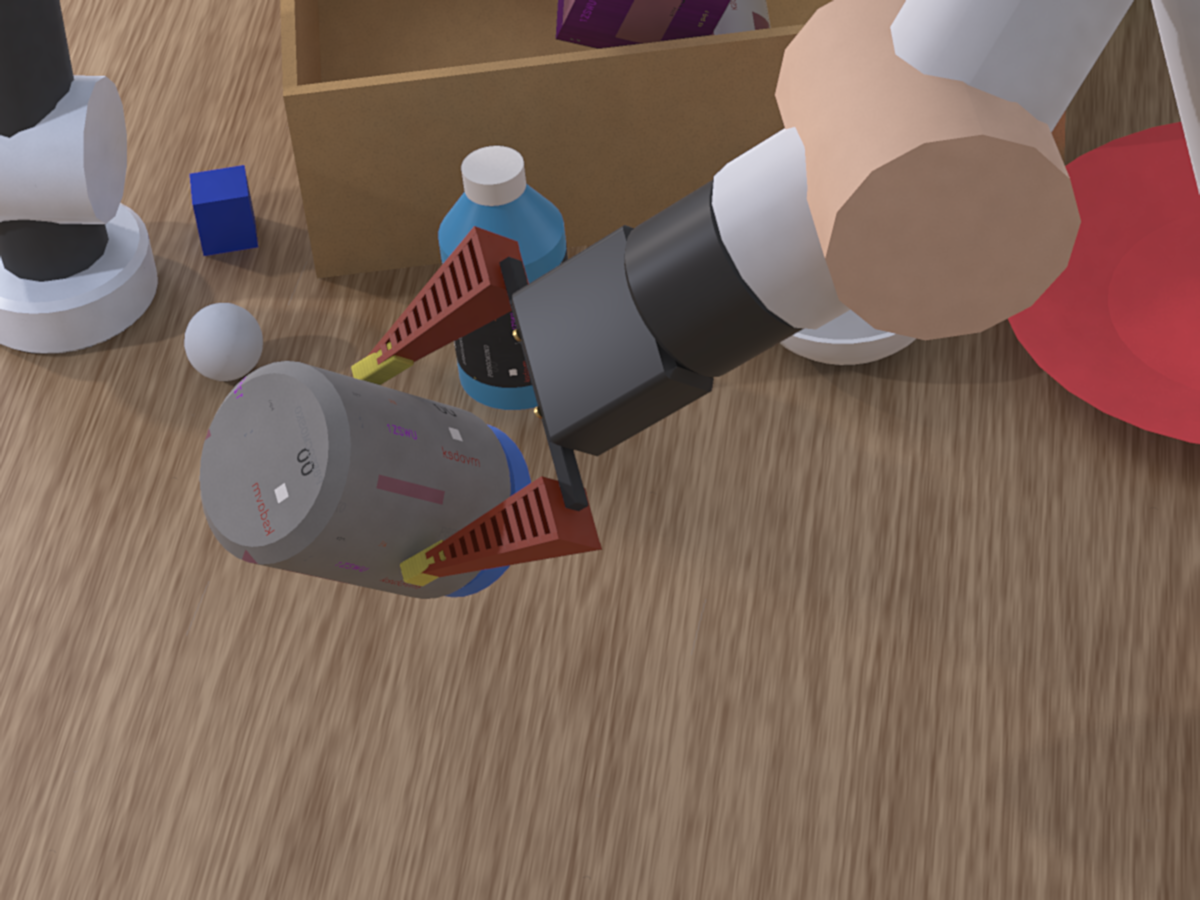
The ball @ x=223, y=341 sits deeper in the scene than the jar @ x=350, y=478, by thirty-nine centimetres.
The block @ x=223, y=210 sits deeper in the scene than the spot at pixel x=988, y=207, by fifty-nine centimetres.
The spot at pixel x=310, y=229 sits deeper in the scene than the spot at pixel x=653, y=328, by fifty centimetres.
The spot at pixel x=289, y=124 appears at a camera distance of one hundred sixty-three centimetres.
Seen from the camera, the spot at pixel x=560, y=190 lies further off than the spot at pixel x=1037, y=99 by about fifty-six centimetres.
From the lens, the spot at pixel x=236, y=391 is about one hundred twenty-five centimetres away.
